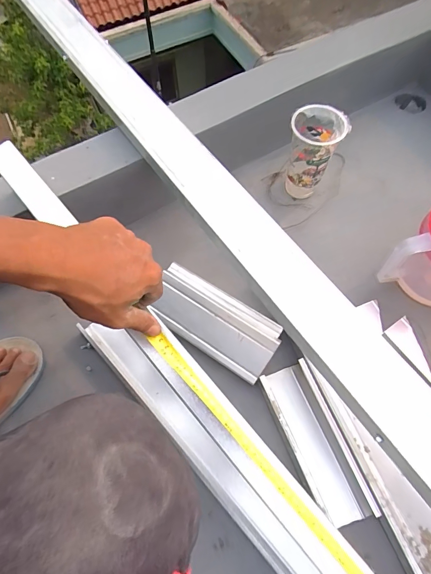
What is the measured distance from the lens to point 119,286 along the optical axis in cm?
30.3

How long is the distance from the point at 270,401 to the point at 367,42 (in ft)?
2.517

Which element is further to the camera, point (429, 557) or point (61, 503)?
point (429, 557)

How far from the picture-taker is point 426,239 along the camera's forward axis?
1.673 ft

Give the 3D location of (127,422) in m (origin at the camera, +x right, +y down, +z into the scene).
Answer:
(-0.049, 0.076, 0.201)

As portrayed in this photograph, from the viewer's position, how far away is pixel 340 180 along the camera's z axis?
0.731m

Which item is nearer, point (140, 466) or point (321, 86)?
point (140, 466)

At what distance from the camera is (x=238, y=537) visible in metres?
0.478

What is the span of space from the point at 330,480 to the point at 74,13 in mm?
958

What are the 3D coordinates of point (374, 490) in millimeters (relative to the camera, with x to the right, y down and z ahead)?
(211, 270, 474)

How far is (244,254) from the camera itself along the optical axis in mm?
467

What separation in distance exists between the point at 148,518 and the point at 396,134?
3.086ft

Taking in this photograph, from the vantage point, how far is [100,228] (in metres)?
0.323

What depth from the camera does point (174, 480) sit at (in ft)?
0.645

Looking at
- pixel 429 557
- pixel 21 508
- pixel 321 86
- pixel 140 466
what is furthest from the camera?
pixel 321 86

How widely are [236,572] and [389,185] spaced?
2.432ft

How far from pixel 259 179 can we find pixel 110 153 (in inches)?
11.99

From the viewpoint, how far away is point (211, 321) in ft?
1.826

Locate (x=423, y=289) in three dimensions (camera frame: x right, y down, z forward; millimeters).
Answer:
(353, 5, 608)

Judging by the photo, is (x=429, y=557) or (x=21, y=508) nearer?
(x=21, y=508)

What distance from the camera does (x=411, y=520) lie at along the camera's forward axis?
45.8cm

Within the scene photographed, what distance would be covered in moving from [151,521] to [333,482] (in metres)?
0.427

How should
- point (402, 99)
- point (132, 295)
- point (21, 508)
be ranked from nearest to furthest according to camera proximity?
point (21, 508) → point (132, 295) → point (402, 99)
